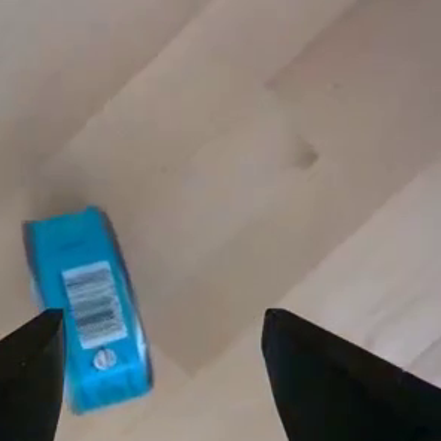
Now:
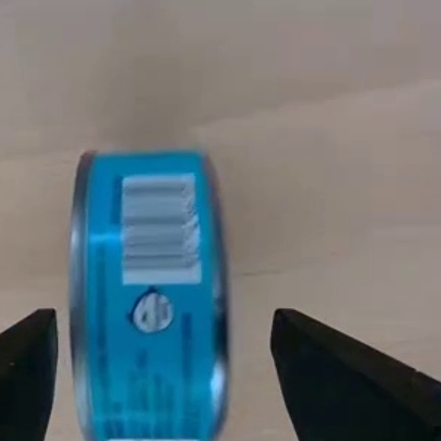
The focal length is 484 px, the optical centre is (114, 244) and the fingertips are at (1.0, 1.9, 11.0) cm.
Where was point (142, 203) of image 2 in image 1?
[80, 293]
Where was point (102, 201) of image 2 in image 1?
[52, 289]
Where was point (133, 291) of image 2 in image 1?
[90, 351]
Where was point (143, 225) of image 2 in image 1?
[85, 308]
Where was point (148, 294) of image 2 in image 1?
[99, 350]
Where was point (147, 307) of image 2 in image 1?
[100, 357]
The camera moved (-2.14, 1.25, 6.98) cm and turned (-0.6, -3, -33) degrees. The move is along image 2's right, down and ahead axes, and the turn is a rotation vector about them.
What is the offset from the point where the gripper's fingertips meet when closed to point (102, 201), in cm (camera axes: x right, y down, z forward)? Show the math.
Match in image 1: (52, 289)
Lens distortion: small
With the camera's turn undone = (52, 289) rotated by (0.6, 3, 33) degrees = (63, 250)
Parallax in y = 250 − 201 = 49 px
Pixels from centre = 250 − 244 = 6 px
Depth = (focal length × move down − pixels from centre × move ahead) ÷ parallax = (484 × 1.25 − 6 × 6.98) ÷ 49 = (605 − 41.88) ÷ 49 = 563.12 ÷ 49 = 11.5 cm
Right of the camera = (x − centre x) × depth ÷ focal length = (102 − 114) × 11.5 ÷ 484 = -0.3 cm
Down from the camera = (y − centre y) × depth ÷ focal length = (201 − 244) × 11.5 ÷ 484 = -1.0 cm
From the fingertips = (right, down, depth) − fingertips = (-0.3, -1.0, 11.5) − (1.0, 1.9, 11.0) = (-1.3, -2.9, 0.5) cm
Between the fingers? no
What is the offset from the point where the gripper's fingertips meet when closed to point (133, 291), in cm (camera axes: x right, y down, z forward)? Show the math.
Match in image 1: (90, 351)
Lens distortion: small
With the camera's turn undone = (90, 351) rotated by (0.6, 3, 33) degrees = (61, 322)
Parallax in x = 61 − 133 = -72 px
Pixels from centre = 61 − 114 = -53 px
Depth = (focal length × move right − pixels from centre × move ahead) ÷ parallax = (484 × (-2.14) − (-53) × 6.98) ÷ (-72) = (-1035.76 − (-369.94)) ÷ (-72) = -665.82 ÷ (-72) = 9.2 cm
Right of the camera = (x − centre x) × depth ÷ focal length = (133 − 114) × 9.2 ÷ 484 = 0.4 cm
Down from the camera = (y − centre y) × depth ÷ focal length = (291 − 244) × 9.2 ÷ 484 = 0.9 cm
From the fingertips = (right, down, depth) − fingertips = (0.4, 0.9, 9.2) − (1.0, 1.9, 11.0) = (-0.6, -1.0, -1.8) cm
Between the fingers? maybe
